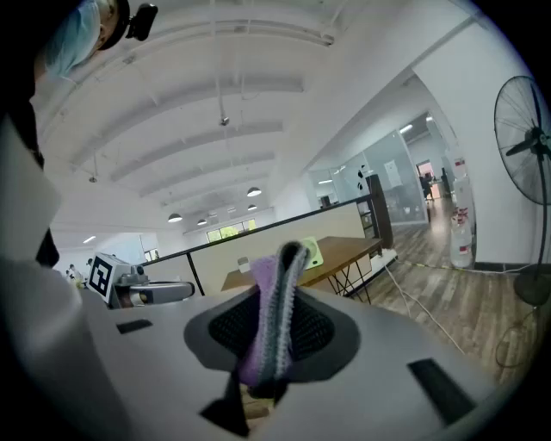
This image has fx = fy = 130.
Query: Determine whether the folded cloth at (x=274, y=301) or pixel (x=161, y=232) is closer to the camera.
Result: Pretty sure it's the folded cloth at (x=274, y=301).
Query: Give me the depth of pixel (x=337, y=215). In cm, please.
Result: Around 131.5 cm.
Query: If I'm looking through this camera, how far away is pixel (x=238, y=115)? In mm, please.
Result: About 2612 mm from the camera.
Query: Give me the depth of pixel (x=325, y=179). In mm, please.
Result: Approximately 4455 mm.
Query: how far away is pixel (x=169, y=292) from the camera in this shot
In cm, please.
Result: Roughly 15.1 cm from the viewpoint.
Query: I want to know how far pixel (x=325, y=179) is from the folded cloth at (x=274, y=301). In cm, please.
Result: About 496.9 cm, straight-line.
